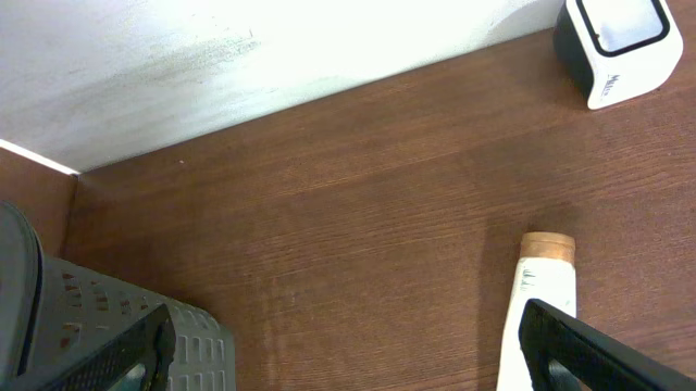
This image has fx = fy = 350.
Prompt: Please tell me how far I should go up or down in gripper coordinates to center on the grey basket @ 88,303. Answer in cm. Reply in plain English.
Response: The up/down offset of the grey basket @ 88,303 from the tool axis, in the gripper frame, is 9.3cm down.

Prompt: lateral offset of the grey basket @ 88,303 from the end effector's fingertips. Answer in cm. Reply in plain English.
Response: Laterally, the grey basket @ 88,303 lies away from the gripper tips by 17.1cm left.

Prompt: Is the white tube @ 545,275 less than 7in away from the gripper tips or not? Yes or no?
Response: No

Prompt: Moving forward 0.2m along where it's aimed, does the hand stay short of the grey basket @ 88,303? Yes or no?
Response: No

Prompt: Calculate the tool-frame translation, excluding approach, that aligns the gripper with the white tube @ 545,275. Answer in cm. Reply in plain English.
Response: In the gripper frame, pointing the fingers straight at the white tube @ 545,275 calls for a shift of 18.6cm right and 14.1cm down.

